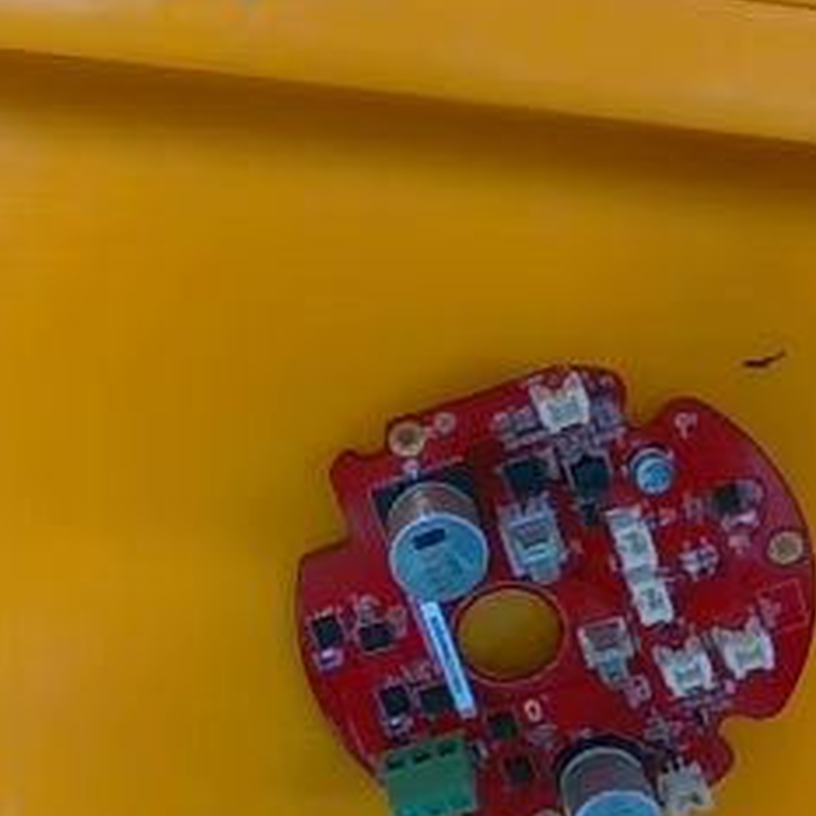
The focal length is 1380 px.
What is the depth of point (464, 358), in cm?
23.8
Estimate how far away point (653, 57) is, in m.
0.160
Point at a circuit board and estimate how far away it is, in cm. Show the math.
Location: (670, 583)
Opposite edges: (303, 637), (812, 564)
Size in the image = √((812 - 303)² + (637 - 564)²) = 514 px
Physical size ≈ 9.0 cm
Distance = focal length · physical size / size in the image = 1380 · 9.0 / 514 = 24.2 cm
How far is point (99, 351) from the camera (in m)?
0.232
